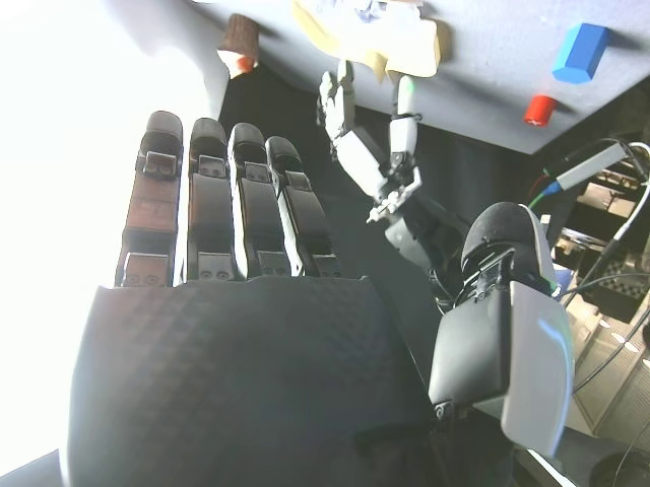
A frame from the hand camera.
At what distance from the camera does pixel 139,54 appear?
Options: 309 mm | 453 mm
453 mm

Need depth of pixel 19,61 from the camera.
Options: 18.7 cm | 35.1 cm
35.1 cm

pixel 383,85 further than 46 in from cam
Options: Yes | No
No

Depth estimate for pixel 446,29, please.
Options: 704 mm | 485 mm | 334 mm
334 mm

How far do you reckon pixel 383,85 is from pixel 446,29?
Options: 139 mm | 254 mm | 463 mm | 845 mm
254 mm

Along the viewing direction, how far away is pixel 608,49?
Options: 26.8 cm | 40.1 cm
26.8 cm

